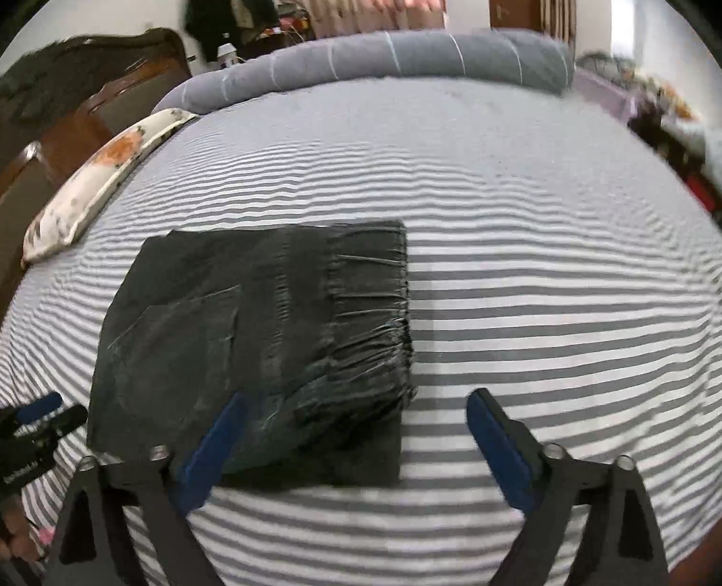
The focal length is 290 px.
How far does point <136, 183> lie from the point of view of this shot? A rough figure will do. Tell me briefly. 49 cm, roughly.
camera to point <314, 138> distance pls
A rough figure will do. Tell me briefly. Around 42 cm.
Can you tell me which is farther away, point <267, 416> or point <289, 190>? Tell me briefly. Point <289, 190>.
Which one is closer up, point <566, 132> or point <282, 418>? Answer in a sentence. I'd say point <282, 418>.
